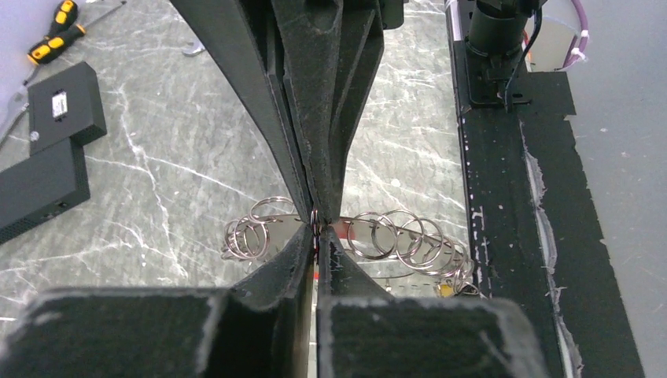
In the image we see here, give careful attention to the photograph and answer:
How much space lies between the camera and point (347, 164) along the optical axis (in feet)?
1.325

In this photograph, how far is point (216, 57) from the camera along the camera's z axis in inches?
3.70

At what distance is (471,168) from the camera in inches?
14.69

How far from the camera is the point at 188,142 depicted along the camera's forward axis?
1.527 feet

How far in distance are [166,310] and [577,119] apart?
0.457 meters

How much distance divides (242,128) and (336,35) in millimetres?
395

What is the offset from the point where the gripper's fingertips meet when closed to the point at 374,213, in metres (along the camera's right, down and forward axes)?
(0.052, 0.007, 0.219)

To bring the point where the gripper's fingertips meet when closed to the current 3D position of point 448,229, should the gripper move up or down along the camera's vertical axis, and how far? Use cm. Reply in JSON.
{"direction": "down", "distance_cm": 2.2}

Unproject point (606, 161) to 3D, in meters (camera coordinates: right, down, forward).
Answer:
(0.284, -0.031, 0.348)

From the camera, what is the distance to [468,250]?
0.337 m

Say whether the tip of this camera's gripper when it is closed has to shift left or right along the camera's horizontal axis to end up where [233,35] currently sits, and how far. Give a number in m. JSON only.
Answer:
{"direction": "left", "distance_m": 0.020}

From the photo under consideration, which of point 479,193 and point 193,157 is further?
point 193,157

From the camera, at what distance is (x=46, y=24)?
62.9 centimetres

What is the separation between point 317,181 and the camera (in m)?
0.119

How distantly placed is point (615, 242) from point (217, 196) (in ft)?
1.378

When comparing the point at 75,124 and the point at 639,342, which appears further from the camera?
the point at 75,124

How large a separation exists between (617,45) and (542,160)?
0.643 ft

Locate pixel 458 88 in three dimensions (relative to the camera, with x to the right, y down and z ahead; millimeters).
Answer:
(157, -128, 423)

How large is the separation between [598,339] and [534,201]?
131mm

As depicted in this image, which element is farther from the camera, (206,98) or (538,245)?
(206,98)

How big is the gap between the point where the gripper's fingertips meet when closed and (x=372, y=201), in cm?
23.5

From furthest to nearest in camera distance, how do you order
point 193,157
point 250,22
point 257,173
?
point 193,157 > point 257,173 > point 250,22

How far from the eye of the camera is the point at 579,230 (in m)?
0.322

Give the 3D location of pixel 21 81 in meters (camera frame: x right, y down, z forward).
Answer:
(-0.546, -0.192, 0.590)

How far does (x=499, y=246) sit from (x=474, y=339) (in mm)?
338

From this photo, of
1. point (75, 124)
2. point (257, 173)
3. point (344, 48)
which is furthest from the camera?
point (75, 124)

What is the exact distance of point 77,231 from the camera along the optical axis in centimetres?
43.1
